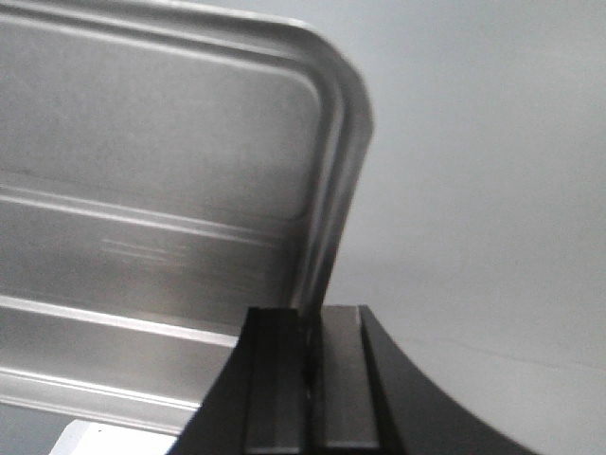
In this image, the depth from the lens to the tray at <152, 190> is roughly thirteen centimetres.
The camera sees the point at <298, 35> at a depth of ten centimetres.
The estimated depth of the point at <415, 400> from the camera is eight centimetres.
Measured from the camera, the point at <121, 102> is twelve centimetres away.
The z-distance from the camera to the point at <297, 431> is eight centimetres.
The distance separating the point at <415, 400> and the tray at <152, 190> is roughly nine centimetres.
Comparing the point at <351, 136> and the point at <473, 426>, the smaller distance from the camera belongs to the point at <473, 426>.
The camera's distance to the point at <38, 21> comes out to eleven centimetres.
